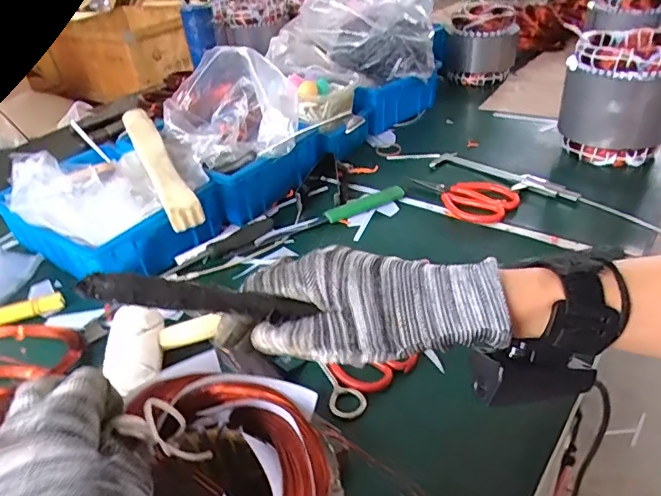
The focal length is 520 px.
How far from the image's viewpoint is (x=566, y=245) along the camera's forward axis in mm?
634

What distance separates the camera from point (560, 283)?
0.265 meters

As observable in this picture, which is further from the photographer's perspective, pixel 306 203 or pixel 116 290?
pixel 306 203

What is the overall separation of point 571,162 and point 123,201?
655 mm

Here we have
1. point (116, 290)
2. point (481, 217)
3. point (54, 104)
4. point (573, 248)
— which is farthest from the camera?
point (54, 104)

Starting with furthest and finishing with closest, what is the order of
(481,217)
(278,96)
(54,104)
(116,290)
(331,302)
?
1. (54,104)
2. (278,96)
3. (481,217)
4. (331,302)
5. (116,290)

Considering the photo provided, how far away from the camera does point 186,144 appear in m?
0.737

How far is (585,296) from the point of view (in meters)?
0.265

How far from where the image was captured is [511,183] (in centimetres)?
74.7

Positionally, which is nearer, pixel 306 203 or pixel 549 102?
pixel 306 203

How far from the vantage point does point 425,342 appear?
0.869ft

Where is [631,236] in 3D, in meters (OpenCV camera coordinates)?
(0.363, -0.014, 0.622)

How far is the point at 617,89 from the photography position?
2.282 ft

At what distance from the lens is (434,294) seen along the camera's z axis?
0.874 feet

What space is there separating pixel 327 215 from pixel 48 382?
0.501m

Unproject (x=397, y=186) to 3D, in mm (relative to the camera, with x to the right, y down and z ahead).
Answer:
(101, -92, 771)

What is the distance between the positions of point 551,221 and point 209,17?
2.332 ft

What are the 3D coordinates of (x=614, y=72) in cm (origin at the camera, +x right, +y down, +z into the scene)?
(39.6, -24.4, 72.0)

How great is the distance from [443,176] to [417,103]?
24.1cm

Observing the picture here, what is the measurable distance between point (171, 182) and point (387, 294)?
45.4 centimetres

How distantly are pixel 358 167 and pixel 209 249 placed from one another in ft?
0.936

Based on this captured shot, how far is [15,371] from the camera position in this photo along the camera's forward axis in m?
0.558

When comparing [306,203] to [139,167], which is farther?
[306,203]
